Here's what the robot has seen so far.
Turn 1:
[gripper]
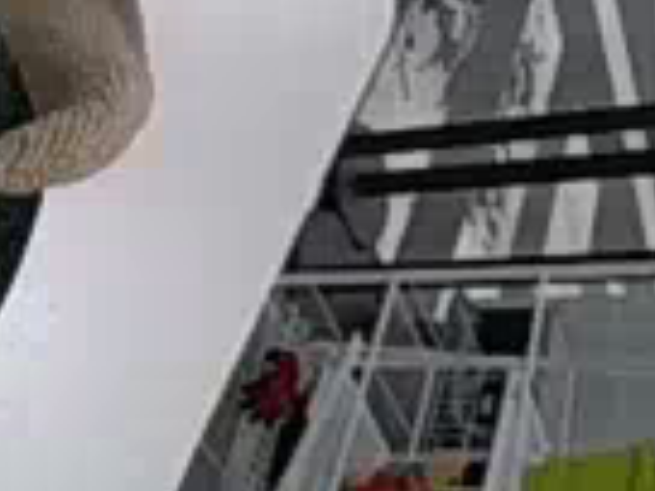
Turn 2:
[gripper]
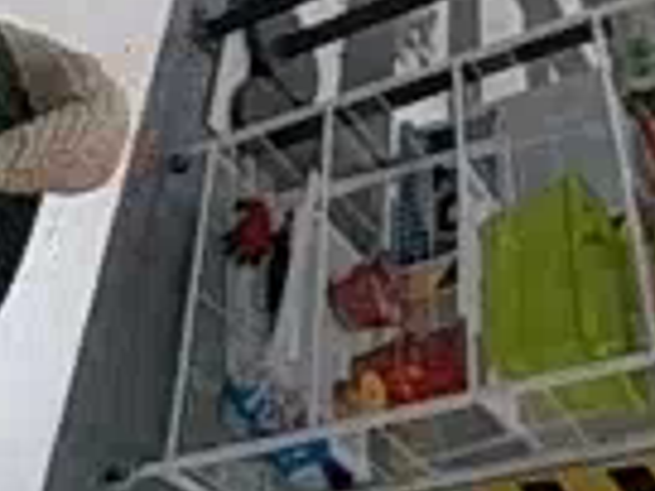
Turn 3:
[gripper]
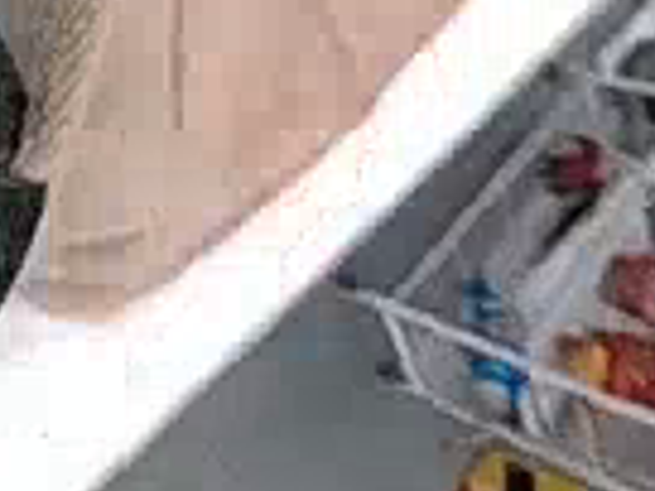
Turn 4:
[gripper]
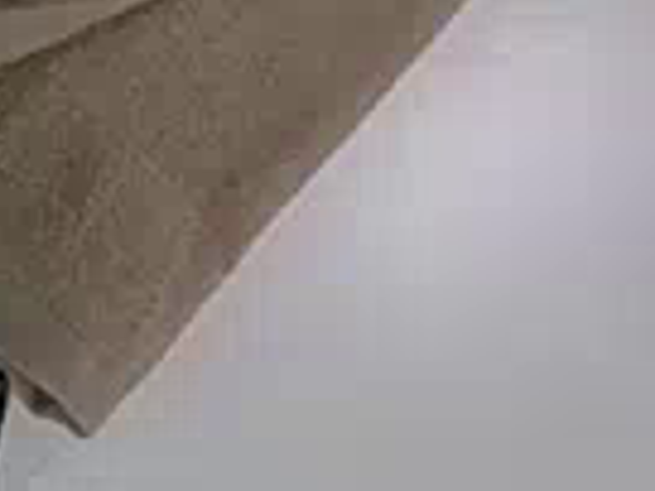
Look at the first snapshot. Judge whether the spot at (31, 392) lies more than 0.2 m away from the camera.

yep

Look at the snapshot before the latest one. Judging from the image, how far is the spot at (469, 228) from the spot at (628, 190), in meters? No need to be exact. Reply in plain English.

~0.4 m

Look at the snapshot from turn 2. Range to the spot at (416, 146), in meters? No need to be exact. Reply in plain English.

The spot at (416, 146) sits about 2.9 m away.

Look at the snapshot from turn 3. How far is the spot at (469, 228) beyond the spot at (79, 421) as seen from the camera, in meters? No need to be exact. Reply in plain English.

The spot at (469, 228) sits 1.6 m further back.

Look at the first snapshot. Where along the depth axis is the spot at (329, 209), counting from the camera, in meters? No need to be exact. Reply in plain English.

About 2.4 m from the camera.

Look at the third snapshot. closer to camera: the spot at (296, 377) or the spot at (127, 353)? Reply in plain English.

The spot at (127, 353) is closer.

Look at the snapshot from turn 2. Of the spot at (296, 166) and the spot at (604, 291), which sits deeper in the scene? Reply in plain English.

The spot at (296, 166), I'd say.

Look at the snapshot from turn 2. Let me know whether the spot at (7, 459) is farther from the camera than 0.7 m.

nope

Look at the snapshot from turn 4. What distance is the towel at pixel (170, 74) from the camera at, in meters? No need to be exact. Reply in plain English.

That's 0.3 m.

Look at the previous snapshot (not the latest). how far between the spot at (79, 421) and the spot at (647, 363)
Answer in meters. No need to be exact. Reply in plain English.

My estimate is 1.4 m.

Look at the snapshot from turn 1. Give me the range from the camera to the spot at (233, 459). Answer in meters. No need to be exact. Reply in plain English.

The spot at (233, 459) sits about 1.8 m away.

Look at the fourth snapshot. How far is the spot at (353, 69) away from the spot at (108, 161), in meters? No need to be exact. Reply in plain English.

~0.1 m

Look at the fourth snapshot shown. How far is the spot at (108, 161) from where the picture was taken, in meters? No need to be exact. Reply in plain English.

Somewhere near 0.3 m.

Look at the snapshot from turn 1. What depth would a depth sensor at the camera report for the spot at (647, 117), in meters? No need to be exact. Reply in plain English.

About 2.0 m from the camera.

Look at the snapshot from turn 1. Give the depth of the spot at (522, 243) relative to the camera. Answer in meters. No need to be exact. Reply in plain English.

I'd estimate 4.0 m.

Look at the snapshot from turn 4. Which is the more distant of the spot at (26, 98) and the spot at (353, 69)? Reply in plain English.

Probably the spot at (353, 69).

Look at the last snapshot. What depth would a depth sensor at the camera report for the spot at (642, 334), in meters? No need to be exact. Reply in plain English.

That's 0.5 m.

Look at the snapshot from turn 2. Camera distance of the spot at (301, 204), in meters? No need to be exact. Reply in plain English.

It's roughly 2.3 m from the lens.

